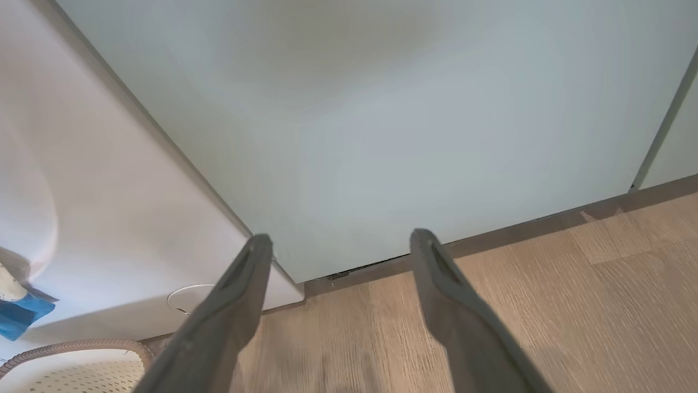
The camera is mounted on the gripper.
Would the surface at (224,46) be more than 6 in from the camera in this shot? Reply YES or NO. -> YES
Estimate depth: the washing machine located at (110,179). Round it. -> 11 in
What distance is there between the washing machine located at (110,179) and the surface at (138,333)? Round it. -> 13 in
Depth of the surface at (667,119) from the viewer? Round it. -> 12 in
Which one is closer to the lens, the surface at (241,137) or the surface at (362,166), in this image? -> the surface at (241,137)
Work out how far the surface at (494,59) is from the camera's viewpoint. Round it. -> 10 in
How much extra depth does the surface at (138,333) have over the surface at (15,177)? Round it. -> 9 in
